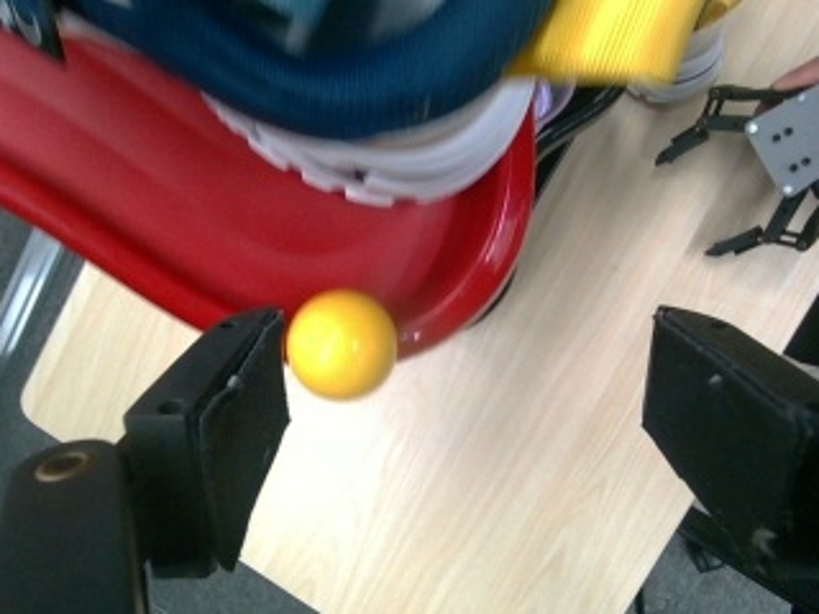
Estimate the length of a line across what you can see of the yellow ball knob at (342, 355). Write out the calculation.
Physical span ≈ 3.1 cm
Edges: (332, 290), (350, 399)
Apparent span = sqrt((350 - 332)^2 + (399 - 290)^2) = 110 px
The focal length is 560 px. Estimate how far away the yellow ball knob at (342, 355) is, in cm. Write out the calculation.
Distance = focal length * physical span / apparent span = 560 * 3.1 / 110 = 15.8 cm
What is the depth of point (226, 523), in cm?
7.5
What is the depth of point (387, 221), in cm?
18.2
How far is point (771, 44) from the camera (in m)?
0.455
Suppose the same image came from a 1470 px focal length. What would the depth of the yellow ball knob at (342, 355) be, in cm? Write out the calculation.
Distance = focal length * physical span / apparent span = 1470 * 3.1 / 110 = 41.4 cm
